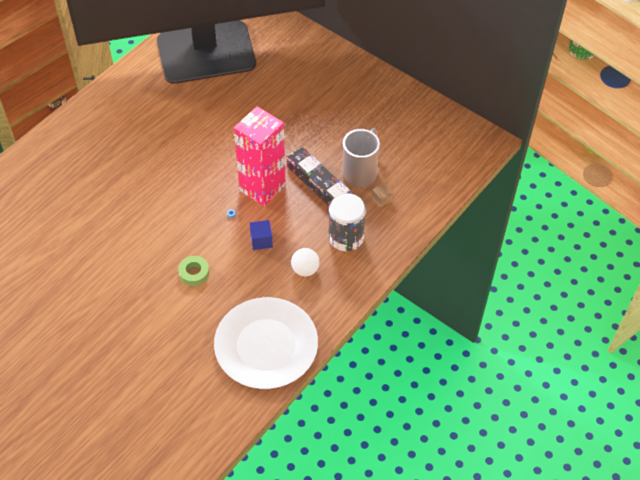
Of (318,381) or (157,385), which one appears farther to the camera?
(318,381)

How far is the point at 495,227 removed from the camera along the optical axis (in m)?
2.66

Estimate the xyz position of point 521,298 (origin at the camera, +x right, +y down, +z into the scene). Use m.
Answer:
(0.618, 0.180, 3.219)

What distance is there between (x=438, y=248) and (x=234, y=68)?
2.642 feet

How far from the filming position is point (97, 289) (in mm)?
2134

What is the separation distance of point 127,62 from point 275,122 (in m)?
0.56

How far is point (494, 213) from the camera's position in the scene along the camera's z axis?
2621 millimetres

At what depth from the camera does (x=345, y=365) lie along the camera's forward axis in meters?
3.08

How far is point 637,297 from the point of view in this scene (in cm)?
284.8

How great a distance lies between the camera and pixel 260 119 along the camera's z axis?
211.9cm

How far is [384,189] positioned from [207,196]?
382 mm

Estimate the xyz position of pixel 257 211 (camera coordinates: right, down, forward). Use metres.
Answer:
(-0.134, -0.061, 2.247)

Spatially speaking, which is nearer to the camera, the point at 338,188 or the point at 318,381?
the point at 338,188

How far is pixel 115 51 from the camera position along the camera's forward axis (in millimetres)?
3801

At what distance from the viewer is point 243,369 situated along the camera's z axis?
2.02 m

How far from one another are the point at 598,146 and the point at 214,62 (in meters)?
1.41

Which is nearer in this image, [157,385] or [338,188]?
[157,385]
